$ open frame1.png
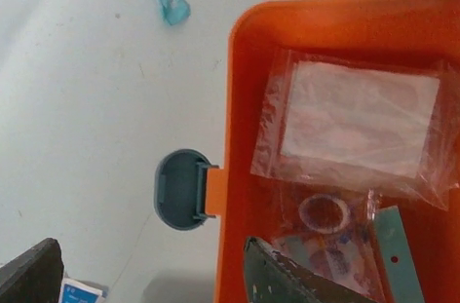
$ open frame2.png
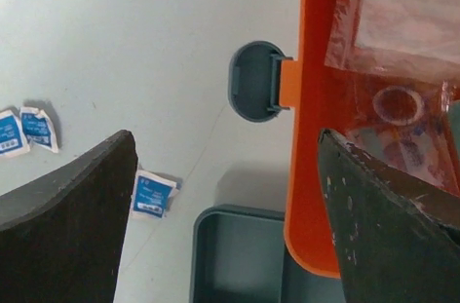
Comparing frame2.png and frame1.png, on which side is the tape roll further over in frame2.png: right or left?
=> right
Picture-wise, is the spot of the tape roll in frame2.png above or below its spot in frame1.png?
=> above
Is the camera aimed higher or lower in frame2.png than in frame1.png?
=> lower
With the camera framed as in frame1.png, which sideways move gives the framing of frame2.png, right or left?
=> left
